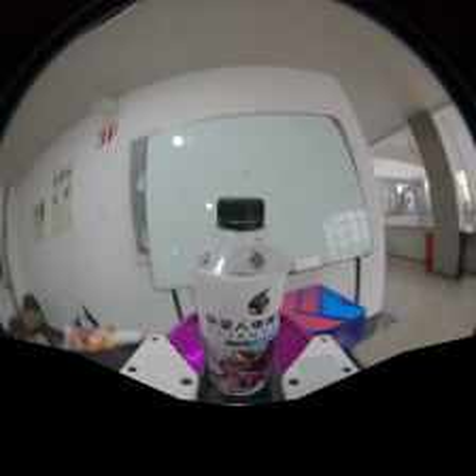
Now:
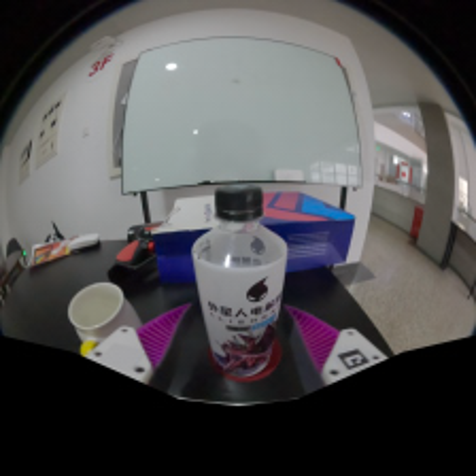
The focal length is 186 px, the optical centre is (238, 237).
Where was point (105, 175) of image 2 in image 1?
[129, 260]
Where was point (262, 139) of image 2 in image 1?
[279, 231]
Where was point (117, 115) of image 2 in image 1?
[135, 201]
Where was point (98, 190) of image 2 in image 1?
[123, 273]
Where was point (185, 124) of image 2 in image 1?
[207, 224]
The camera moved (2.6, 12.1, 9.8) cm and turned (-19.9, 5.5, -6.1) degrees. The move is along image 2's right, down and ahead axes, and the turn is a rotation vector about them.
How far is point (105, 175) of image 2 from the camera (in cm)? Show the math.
Match in image 1: (129, 260)
Lens distortion: too large to triangulate
Depth by eye ≈ 106.9 cm
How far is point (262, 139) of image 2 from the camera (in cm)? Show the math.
Match in image 1: (279, 231)
Lens distortion: too large to triangulate
Depth by eye ≈ 72.3 cm
